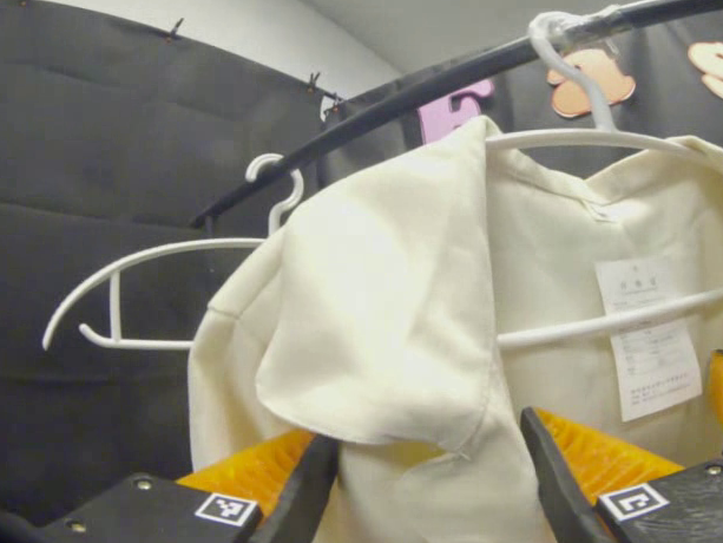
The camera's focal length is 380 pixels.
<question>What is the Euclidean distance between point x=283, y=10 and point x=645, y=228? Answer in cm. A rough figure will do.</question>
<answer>194</answer>
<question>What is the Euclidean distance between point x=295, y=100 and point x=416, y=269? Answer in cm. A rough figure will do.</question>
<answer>134</answer>
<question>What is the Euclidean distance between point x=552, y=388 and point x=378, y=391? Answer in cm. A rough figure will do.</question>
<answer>10</answer>
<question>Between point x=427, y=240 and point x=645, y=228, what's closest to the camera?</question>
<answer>point x=427, y=240</answer>
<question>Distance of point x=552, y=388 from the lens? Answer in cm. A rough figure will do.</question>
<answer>16</answer>
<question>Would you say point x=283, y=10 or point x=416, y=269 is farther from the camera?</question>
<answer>point x=283, y=10</answer>
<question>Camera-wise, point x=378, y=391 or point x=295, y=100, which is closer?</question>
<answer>point x=378, y=391</answer>
